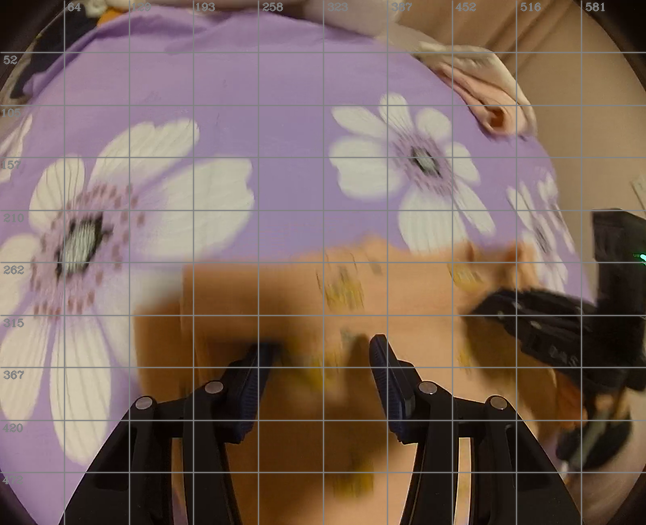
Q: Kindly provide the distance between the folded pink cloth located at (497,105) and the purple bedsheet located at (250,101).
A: approx. 41.4 cm
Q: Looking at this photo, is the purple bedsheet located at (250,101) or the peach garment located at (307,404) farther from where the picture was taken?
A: the purple bedsheet
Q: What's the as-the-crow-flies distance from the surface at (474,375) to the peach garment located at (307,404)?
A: approx. 12.7 cm
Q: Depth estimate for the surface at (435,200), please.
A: approx. 22.3 cm
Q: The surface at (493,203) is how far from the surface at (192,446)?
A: approx. 38.4 cm
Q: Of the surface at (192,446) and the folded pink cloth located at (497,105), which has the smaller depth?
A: the surface at (192,446)
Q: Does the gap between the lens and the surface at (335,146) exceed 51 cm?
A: no
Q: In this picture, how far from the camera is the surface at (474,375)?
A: approx. 14.7 cm
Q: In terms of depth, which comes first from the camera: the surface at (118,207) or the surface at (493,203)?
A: the surface at (118,207)
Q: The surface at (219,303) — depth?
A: approx. 10.1 cm
